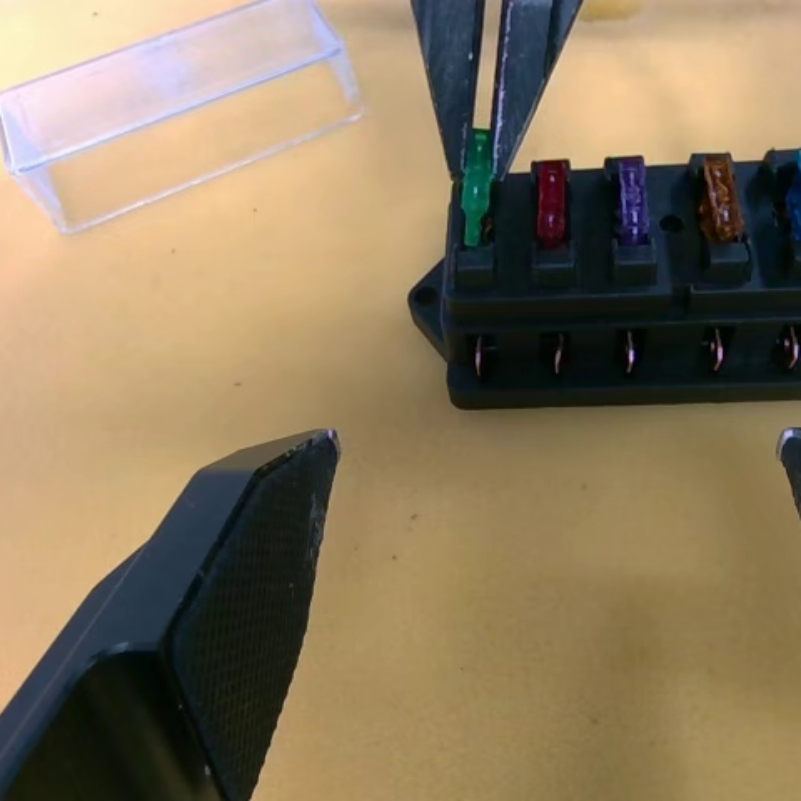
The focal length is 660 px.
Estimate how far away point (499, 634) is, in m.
0.12
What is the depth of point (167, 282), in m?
0.17
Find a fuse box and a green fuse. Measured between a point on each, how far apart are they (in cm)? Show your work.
Fuse box: pixel (671, 316), depth ≈ 13.0 cm
Green fuse: pixel (479, 197), depth ≈ 12.7 cm
Gap across the image ≈ 4.4 cm
Depth gap = 13.0 - 12.7 = 0.3 cm
Total distance = √(gap across the image² + depth gap²) = √(4.4² + 0.3²) = 4.4 cm
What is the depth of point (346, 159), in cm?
18.3
